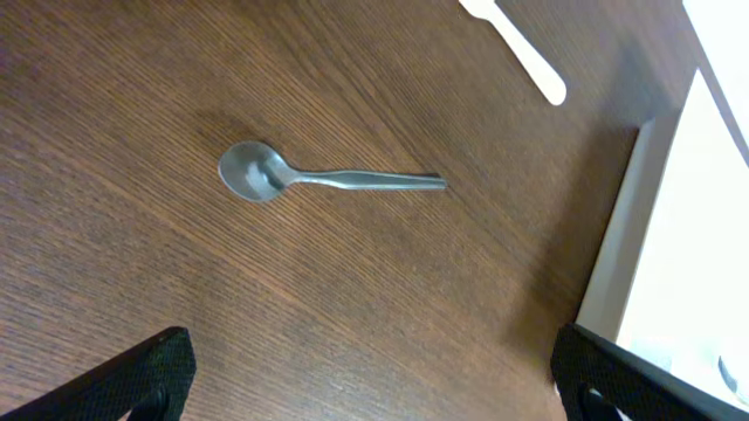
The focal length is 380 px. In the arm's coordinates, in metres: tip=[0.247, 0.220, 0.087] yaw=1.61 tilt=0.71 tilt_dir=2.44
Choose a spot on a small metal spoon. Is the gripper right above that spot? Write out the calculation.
Small metal spoon: pixel (255, 173)
Spot straight below the gripper: (267, 288)
Error right in the picture ≈ -0.008 m
Error up in the picture ≈ 0.054 m
Picture right, in the arm's axes = (cos(yaw), sin(yaw)) = (cos(1.61), sin(1.61)) = (-0.039, 0.999)
Picture up, in the arm's axes = (-sin(yaw), cos(yaw)) = (-0.999, -0.039)
Move = error right × picture right + error up × picture up = -0.008 × (-0.039, 0.999) + 0.054 × (-0.999, -0.039) = (-0.054, -0.010) m
Target = tip + move = (0.247, 0.220) + (-0.054, -0.010) = (0.193, 0.210) m
Distance to move = √((-0.054)² + (-0.010)²) = 0.055 m
Lined up (within 0.02 m)? 0.055 ≥ 0.02, so no
